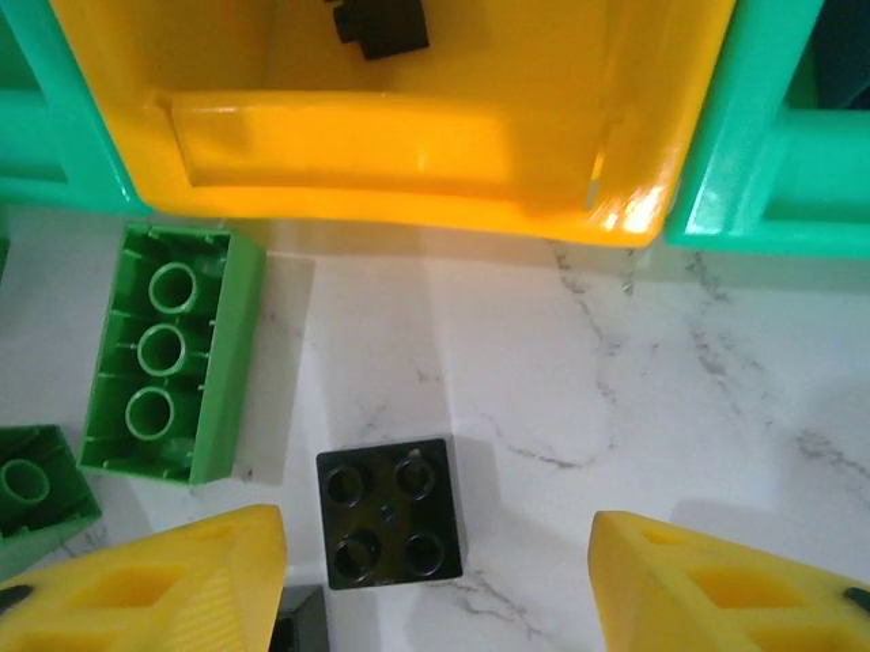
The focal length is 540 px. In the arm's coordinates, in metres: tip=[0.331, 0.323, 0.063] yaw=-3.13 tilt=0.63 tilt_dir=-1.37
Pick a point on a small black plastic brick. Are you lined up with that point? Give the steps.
Small black plastic brick: pixel (390, 530)
Going straight down, the gripper lands at: (455, 513)
Offset right in the image ≈ -0.015 m
Offset up in the image ≈ -0.004 m
Image right, in the arm's axes = (cos(yaw), sin(yaw)) = (cos(-3.13), sin(-3.13)) = (-1.000, -0.012)
Image up, in the arm's axes = (-sin(yaw), cos(yaw)) = (0.012, -1.000)
Move = offset right × image right + offset up × image up = -0.015 × (-1.000, -0.012) + (-0.004) × (0.012, -1.000) = (0.015, 0.004) m
New position = tip + move = (0.331, 0.323) + (0.015, 0.004) = (0.346, 0.327) m
Distance to move = √(0.015² + 0.004²) = 0.016 m
Lined up (within 0.02 m)? 0.016 < 0.02, so yes
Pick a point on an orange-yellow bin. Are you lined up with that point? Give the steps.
Orange-yellow bin: pixel (541, 118)
Going straight down, the gripper lands at: (455, 513)
Offset right in the image ≈ 0.019 m
Offset up in the image ≈ 0.077 m
Image right, in the arm's axes = (cos(yaw), sin(yaw)) = (cos(-3.13), sin(-3.13)) = (-1.000, -0.012)
Image up, in the arm's axes = (-sin(yaw), cos(yaw)) = (0.012, -1.000)
Move = offset right × image right + offset up × image up = 0.019 × (-1.000, -0.012) + 0.077 × (0.012, -1.000) = (-0.018, -0.077) m
New position = tip + move = (0.331, 0.323) + (-0.018, -0.077) = (0.313, 0.246) m
Distance to move = √((-0.018)² + (-0.077)²) = 0.079 m
Lined up (within 0.02 m)? 0.079 ≥ 0.02, so no
